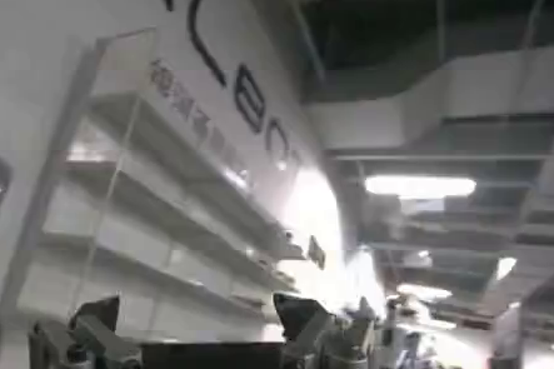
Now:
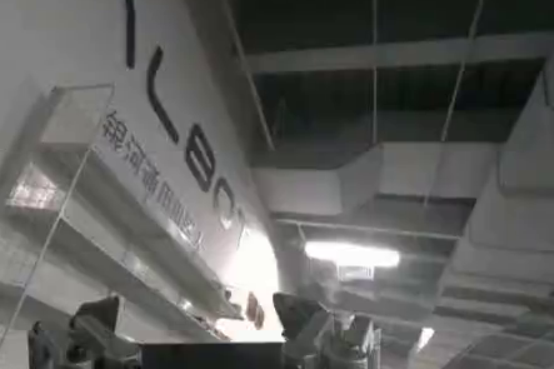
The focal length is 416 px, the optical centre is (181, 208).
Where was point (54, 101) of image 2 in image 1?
[99, 53]
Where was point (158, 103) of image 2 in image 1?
[202, 46]
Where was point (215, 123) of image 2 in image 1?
[262, 60]
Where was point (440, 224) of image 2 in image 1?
[523, 144]
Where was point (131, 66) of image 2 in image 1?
[171, 9]
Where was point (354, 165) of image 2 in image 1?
[418, 89]
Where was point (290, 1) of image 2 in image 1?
out of view
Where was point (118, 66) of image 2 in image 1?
[158, 10]
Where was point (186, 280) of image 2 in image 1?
[246, 224]
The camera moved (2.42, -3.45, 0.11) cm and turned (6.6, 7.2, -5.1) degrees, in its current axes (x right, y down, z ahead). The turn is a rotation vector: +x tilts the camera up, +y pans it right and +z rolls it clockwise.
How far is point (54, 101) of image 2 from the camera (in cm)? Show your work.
In image 1: (99, 53)
Lens distortion: small
With the camera's turn undone = (99, 53) rotated by (-6.6, -7.2, 5.1) degrees = (59, 93)
Disparity in y = 93 - 101 = -8 px, too small to triangulate
Estimated depth ≈ 185.3 cm
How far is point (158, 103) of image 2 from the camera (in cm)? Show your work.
In image 1: (202, 46)
Lens distortion: small
With the camera's turn undone = (202, 46) rotated by (-6.6, -7.2, 5.1) degrees = (162, 99)
Disparity in x = 162 - 158 = 4 px, too small to triangulate
Estimated depth ≈ 283.3 cm
